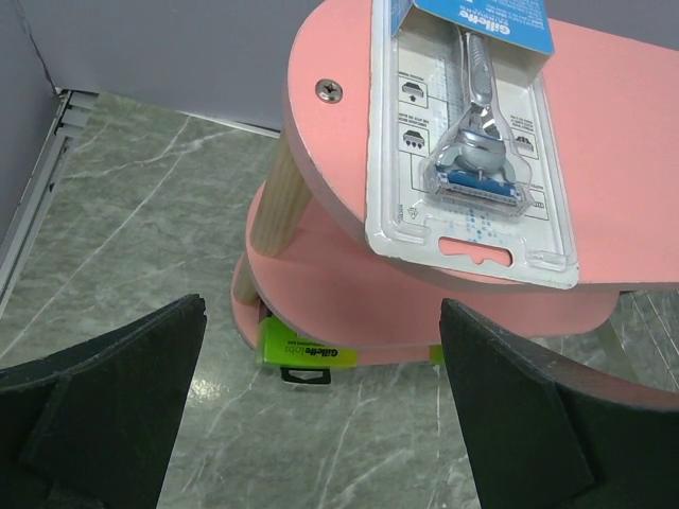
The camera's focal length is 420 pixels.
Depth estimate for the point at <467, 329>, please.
0.118 m

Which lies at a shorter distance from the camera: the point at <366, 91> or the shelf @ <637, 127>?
the point at <366, 91>

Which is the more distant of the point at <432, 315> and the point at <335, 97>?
the point at <432, 315>

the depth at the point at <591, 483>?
0.064 m

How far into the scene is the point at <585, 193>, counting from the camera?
0.212 m

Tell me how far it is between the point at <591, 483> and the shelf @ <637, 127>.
0.262 m

